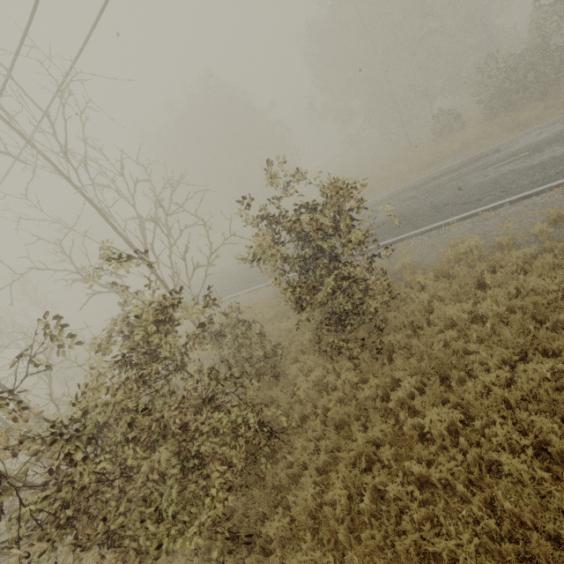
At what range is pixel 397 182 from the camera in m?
19.6

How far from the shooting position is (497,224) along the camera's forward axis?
9609mm

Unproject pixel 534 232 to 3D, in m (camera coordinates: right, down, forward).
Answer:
(7.46, -1.47, 8.34)

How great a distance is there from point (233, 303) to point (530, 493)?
7.23 m

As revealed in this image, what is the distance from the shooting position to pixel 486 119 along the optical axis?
18.4 m

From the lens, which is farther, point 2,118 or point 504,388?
point 2,118

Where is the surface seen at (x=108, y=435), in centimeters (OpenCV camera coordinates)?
(-305, 271, 497)

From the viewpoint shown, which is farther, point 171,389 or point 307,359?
point 307,359

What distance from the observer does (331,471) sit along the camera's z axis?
547 centimetres

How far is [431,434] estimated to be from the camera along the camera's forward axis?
551 cm

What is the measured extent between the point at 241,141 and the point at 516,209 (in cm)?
3000

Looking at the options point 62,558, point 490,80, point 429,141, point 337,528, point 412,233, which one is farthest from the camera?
point 429,141

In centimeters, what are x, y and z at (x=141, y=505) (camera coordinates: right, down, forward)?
(-232, 368, 465)

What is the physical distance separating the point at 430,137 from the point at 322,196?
75.5 feet

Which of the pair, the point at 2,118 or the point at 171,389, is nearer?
the point at 171,389

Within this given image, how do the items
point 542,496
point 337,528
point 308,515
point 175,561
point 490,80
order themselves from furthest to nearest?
point 490,80
point 175,561
point 308,515
point 337,528
point 542,496

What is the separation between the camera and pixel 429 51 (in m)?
22.8

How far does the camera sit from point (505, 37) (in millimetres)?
27766

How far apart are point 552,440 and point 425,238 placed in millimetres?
8341

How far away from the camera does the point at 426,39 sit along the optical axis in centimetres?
2186

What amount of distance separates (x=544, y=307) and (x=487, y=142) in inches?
595

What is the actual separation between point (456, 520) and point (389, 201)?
15.2 metres

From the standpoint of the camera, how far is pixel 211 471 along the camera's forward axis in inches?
186
